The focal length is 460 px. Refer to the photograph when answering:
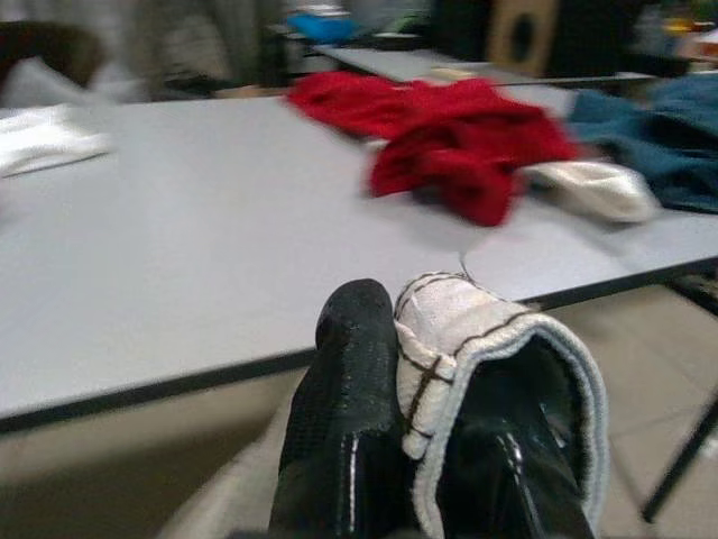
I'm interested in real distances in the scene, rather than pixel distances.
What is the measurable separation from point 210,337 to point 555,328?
0.820 ft

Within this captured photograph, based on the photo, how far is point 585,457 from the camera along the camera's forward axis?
0.216 ft

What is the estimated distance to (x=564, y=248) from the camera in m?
0.392

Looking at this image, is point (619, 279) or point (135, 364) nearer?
point (135, 364)

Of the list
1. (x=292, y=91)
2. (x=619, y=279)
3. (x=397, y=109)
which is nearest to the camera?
(x=619, y=279)

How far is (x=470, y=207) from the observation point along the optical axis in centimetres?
42.0

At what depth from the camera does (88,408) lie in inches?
9.40

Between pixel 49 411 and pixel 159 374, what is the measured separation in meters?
0.054

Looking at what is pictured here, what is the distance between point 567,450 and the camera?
2.58 inches

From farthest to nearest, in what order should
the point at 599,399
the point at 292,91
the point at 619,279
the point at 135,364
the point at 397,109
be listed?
the point at 292,91 > the point at 397,109 > the point at 619,279 > the point at 135,364 > the point at 599,399

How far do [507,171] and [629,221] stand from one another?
122 millimetres

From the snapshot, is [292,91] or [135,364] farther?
[292,91]

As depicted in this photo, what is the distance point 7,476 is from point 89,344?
90.5cm

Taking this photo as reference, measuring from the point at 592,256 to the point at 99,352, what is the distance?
1.219ft

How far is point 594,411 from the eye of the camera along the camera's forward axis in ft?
0.214

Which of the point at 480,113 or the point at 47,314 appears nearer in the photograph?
the point at 47,314

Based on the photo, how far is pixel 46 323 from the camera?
28.3 centimetres

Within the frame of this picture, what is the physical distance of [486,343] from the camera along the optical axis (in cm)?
6.2

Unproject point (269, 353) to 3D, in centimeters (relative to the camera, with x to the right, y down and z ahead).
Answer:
(-5.6, 4.9, 27.0)

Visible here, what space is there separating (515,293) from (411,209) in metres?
0.150

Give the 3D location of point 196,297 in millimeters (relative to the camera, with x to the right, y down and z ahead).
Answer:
(-116, 19, 314)

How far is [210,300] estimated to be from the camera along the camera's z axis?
31.3 centimetres

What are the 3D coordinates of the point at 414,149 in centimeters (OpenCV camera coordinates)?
(4.9, -11.8, 44.8)
